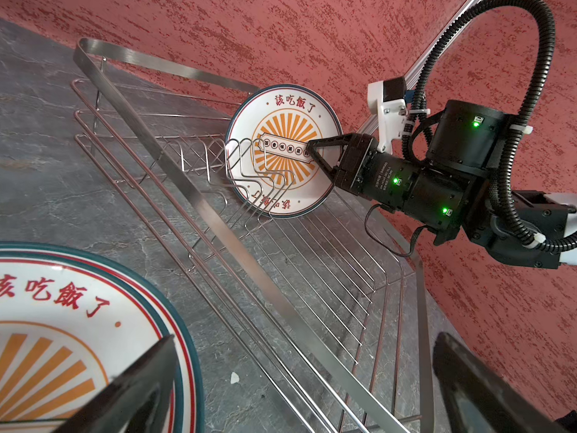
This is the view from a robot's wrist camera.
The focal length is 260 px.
<question>which one closer to gripper, the plate seen at 286,116 or the dish rack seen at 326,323?</question>
<answer>Of the plate seen at 286,116 and the dish rack, the manipulator's fingertips sit nearer to the dish rack.</answer>
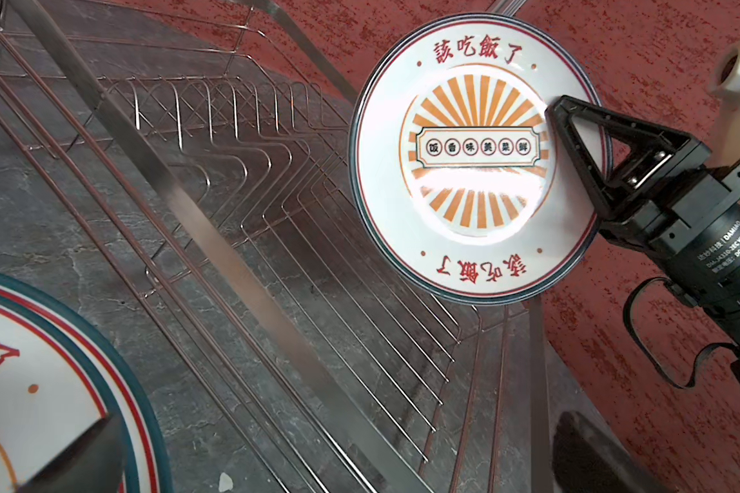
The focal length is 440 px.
<question>which one closer to gripper, the dish rack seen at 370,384 or the plate seen at 478,215?</question>
<answer>Of the dish rack and the plate seen at 478,215, the manipulator's fingertips sit nearer to the plate.</answer>
